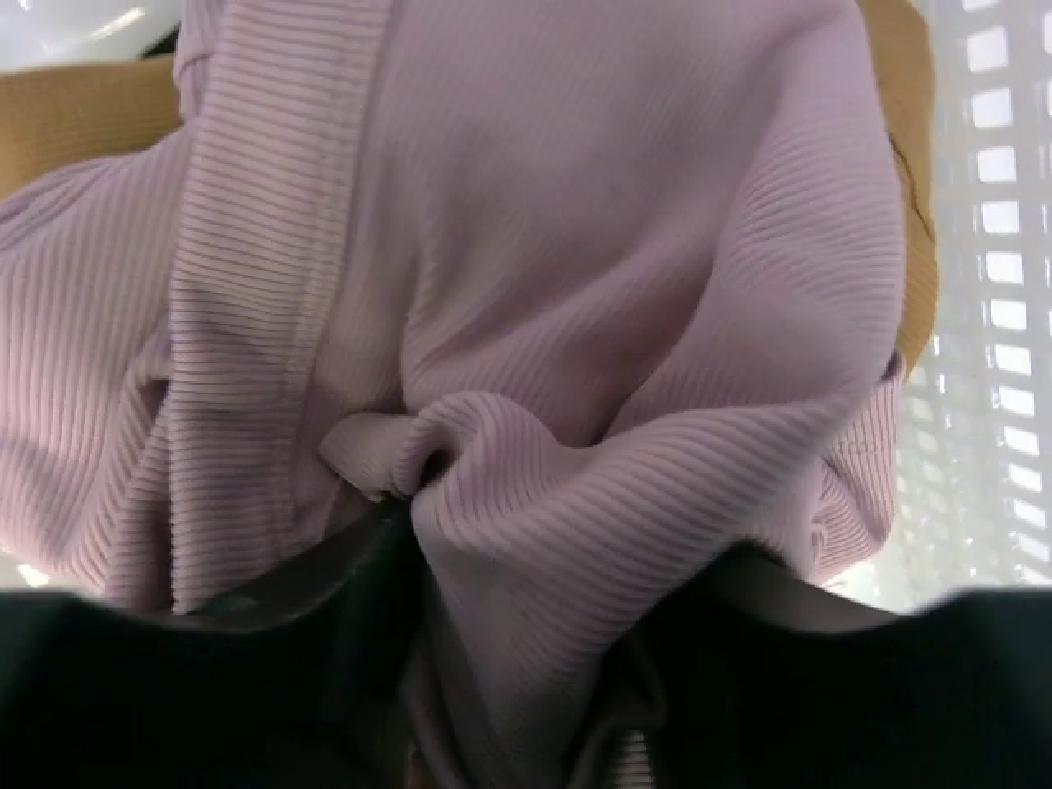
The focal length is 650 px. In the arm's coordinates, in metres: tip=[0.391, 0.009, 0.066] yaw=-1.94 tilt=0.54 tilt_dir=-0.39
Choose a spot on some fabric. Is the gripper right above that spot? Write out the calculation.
Fabric: pixel (538, 270)
Where the gripper would land: (524, 485)
Error right in the picture ≈ 0.003 m
Error up in the picture ≈ 0.051 m
Picture right, in the arm's axes = (cos(yaw), sin(yaw)) = (cos(-1.94), sin(-1.94)) = (-0.361, -0.933)
Picture up, in the arm's axes = (-sin(yaw), cos(yaw)) = (0.933, -0.361)
Move = error right × picture right + error up × picture up = 0.003 × (-0.361, -0.933) + 0.051 × (0.933, -0.361) = (0.046, -0.021) m
New position = tip + move = (0.391, 0.009) + (0.046, -0.021) = (0.437, -0.012) m
Length of the move = √(0.046² + (-0.021)²) = 0.051 m
Lined up (within 0.02 m)? 0.051 ≥ 0.02, so no
